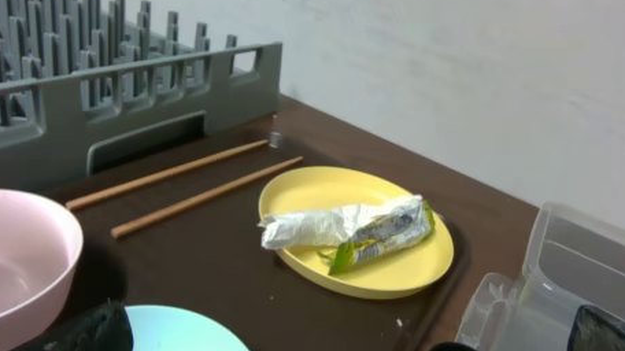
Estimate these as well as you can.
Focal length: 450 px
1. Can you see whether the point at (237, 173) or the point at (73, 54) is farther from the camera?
The point at (73, 54) is deeper.
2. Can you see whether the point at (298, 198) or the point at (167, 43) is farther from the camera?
The point at (167, 43) is deeper.
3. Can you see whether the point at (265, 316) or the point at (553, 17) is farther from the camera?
The point at (553, 17) is deeper.
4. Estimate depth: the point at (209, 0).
It's 74.2 cm away.
